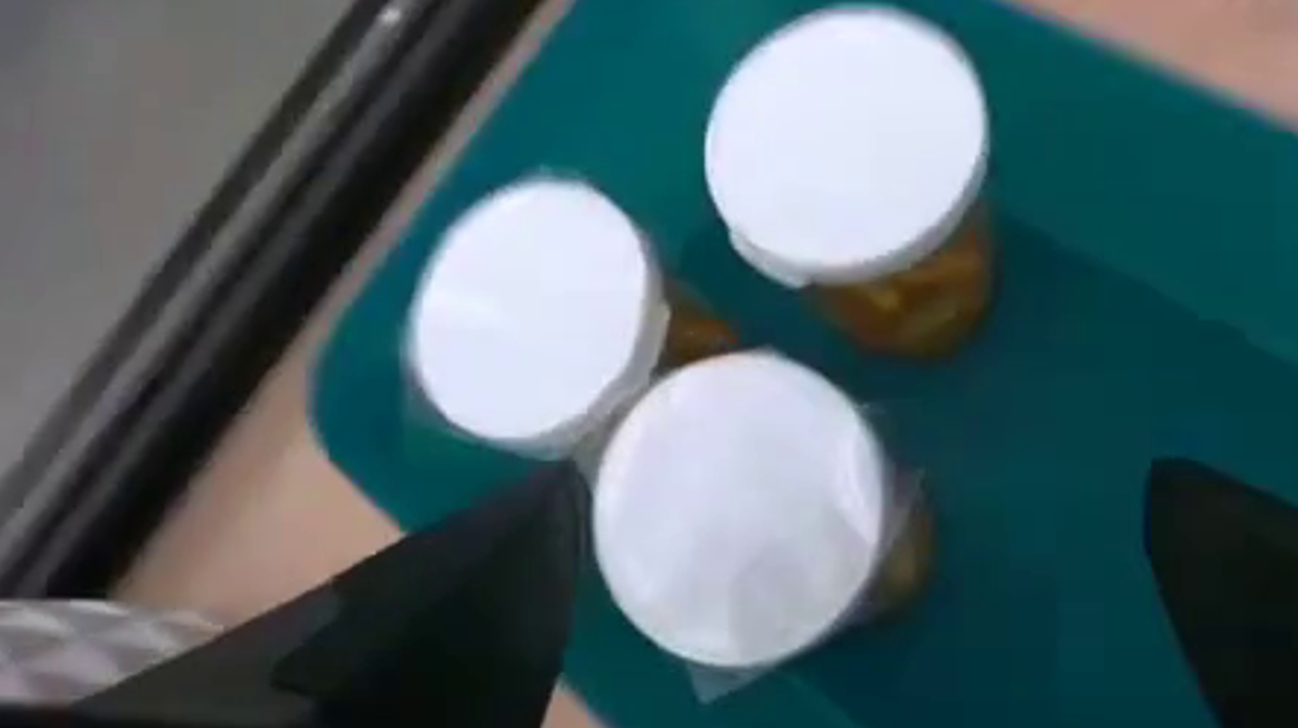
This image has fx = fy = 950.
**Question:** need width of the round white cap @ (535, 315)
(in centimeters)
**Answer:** 4.3 centimeters

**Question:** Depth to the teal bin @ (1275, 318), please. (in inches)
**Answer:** 6.9 inches

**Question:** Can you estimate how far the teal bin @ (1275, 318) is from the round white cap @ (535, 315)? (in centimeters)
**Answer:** 13.3 centimeters

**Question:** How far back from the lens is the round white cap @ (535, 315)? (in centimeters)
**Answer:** 15.3 centimeters

